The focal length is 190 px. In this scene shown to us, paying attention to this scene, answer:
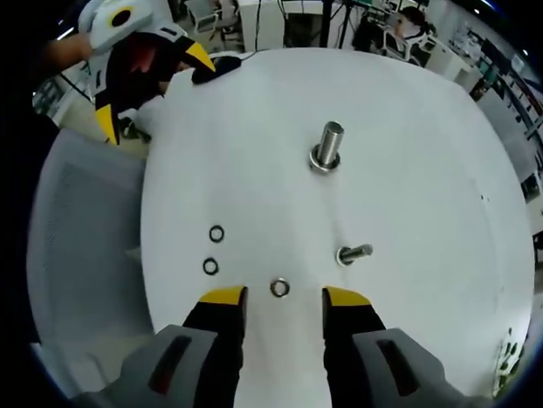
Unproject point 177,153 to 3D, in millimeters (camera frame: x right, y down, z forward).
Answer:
(-135, -73, 236)

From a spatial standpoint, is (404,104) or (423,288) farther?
(404,104)

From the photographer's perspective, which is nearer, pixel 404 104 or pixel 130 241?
pixel 130 241

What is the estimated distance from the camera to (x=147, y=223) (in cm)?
20.1

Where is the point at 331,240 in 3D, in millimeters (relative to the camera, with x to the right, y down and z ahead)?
(62, 38, 183)

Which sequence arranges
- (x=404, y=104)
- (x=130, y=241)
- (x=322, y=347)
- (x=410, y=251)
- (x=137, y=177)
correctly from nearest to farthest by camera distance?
(x=322, y=347) < (x=410, y=251) < (x=130, y=241) < (x=137, y=177) < (x=404, y=104)

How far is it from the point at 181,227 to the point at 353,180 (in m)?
0.211

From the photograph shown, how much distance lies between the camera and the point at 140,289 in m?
0.173

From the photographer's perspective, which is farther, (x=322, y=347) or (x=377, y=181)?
(x=377, y=181)

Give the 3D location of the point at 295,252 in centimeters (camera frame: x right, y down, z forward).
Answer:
(2.4, 4.9, 18.1)

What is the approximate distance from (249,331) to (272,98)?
0.318 m

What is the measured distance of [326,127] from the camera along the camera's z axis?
15.4 centimetres

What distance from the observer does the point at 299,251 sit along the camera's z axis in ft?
0.594

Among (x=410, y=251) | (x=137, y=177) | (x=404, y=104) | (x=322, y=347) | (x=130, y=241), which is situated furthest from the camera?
(x=404, y=104)

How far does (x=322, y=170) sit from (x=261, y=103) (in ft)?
0.503

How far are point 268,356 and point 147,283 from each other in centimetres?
16.3

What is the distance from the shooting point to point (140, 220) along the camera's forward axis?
0.213 meters

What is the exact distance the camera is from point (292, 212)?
0.642ft

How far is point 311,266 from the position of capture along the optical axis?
17.5 centimetres

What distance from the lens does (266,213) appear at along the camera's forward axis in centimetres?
19.7

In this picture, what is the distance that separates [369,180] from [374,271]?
0.108m

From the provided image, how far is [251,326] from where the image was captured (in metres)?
0.156

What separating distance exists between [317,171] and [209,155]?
0.457 feet
